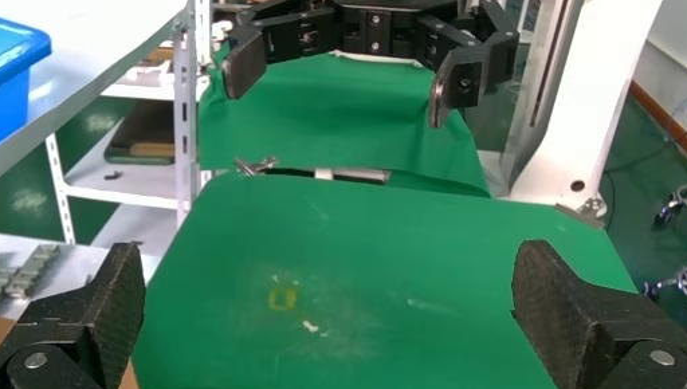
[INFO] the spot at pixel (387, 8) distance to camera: 325mm
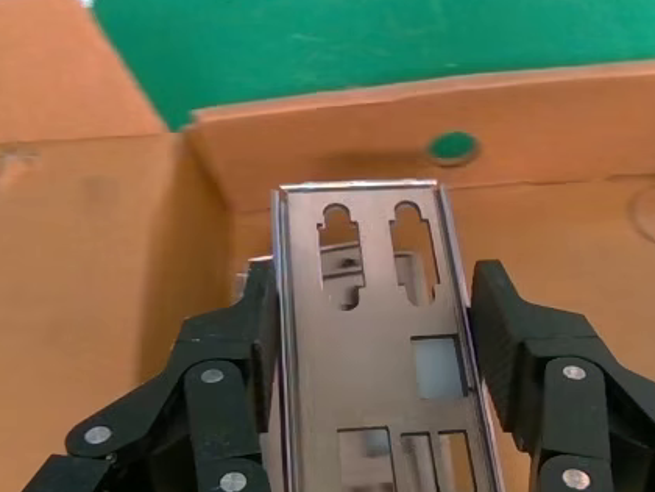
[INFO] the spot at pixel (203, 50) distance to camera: 320mm
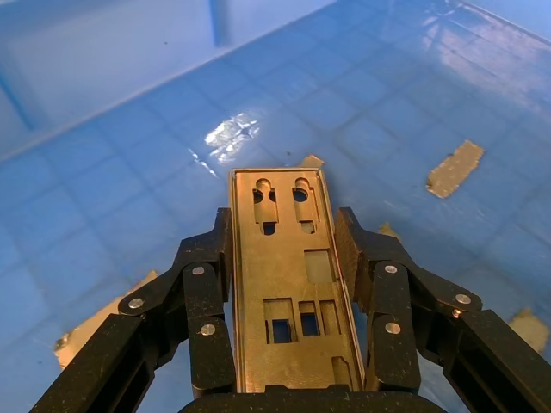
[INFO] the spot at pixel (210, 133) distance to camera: 227mm
